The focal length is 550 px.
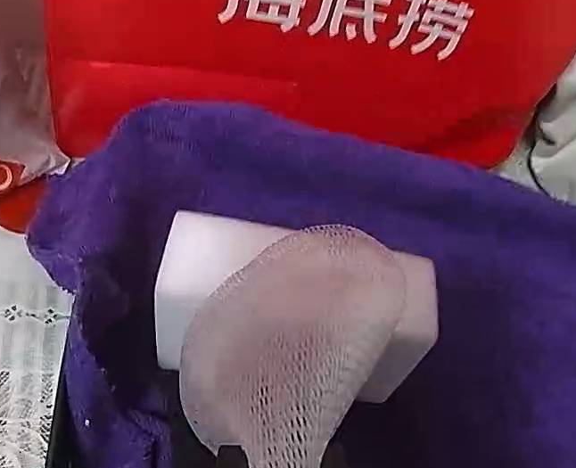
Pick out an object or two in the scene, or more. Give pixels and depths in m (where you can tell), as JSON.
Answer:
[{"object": "fluffy purple towel", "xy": [510, 347], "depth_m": 0.224}, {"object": "white mesh net sleeve", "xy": [286, 381]}, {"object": "white rectangular foam block", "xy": [196, 284]}]

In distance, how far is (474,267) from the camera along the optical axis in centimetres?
24.5

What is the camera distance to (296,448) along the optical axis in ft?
0.30

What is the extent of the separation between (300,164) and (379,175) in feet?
0.11

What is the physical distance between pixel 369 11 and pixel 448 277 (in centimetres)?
11.9

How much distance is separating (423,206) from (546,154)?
0.395 ft

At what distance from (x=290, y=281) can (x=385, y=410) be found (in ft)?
0.30

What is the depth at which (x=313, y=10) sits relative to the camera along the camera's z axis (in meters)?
0.20

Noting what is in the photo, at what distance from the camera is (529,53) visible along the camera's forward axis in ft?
0.71

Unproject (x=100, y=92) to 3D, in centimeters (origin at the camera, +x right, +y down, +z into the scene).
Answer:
(-7.6, -6.1, 21.3)

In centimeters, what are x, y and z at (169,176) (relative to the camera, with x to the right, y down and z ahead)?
(-4.5, -2.3, 20.8)

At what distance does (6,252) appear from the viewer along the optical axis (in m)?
0.20

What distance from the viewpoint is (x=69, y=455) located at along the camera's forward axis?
132 millimetres

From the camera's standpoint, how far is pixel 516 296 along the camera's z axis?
0.24 m

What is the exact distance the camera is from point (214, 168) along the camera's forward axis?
0.716ft

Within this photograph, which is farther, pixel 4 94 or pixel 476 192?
pixel 476 192

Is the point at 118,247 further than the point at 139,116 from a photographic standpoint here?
No

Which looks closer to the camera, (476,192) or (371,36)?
(371,36)
